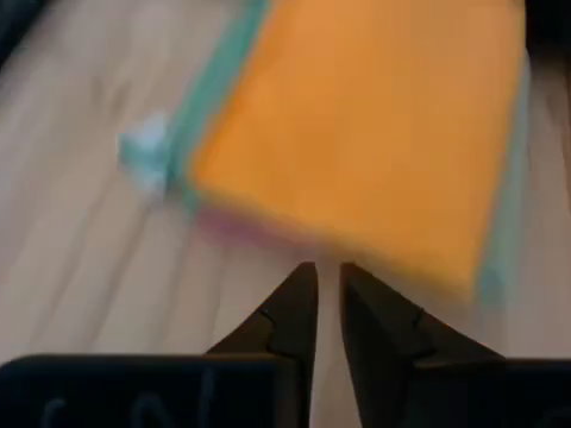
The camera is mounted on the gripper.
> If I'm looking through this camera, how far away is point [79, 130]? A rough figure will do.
24 centimeters
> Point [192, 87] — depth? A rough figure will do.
26 centimeters
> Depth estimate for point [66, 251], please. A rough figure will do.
21 centimeters
